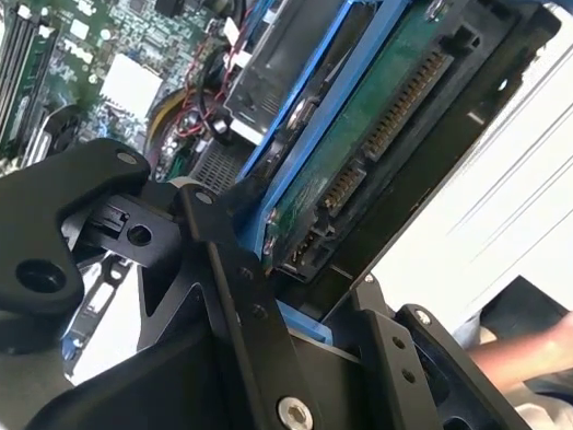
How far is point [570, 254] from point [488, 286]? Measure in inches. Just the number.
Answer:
8.4
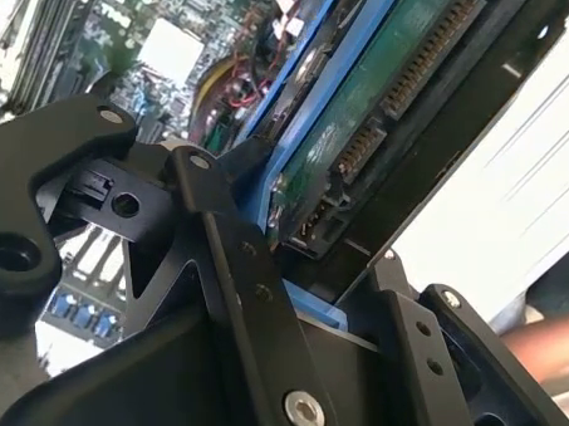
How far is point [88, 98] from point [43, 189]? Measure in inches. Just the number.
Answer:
1.2
